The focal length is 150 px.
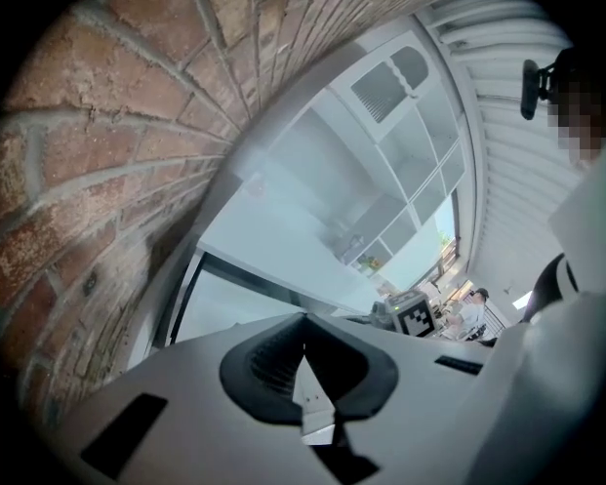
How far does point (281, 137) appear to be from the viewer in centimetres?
45.1

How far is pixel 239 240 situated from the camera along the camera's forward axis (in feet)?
0.980

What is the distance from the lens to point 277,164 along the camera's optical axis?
2.445 ft

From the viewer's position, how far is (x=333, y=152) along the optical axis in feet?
2.537

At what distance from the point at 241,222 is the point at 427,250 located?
307.2 centimetres

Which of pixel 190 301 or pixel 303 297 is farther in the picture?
pixel 303 297

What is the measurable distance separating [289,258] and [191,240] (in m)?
0.653

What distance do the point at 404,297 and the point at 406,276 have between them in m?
2.983

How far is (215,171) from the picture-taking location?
0.549 metres

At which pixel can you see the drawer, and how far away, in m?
(232, 302), 0.371 m

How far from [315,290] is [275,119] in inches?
31.69

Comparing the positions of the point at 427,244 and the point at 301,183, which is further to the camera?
the point at 427,244

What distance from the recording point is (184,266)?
28.83 inches

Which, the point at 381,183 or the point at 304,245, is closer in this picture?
the point at 304,245

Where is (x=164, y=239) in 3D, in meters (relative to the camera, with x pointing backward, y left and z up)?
(-0.374, 0.451, 0.010)

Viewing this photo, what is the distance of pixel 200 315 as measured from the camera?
29.3 cm

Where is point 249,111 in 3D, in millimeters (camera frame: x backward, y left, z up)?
(-381, 179, 441)

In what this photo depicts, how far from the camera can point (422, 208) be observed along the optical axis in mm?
887
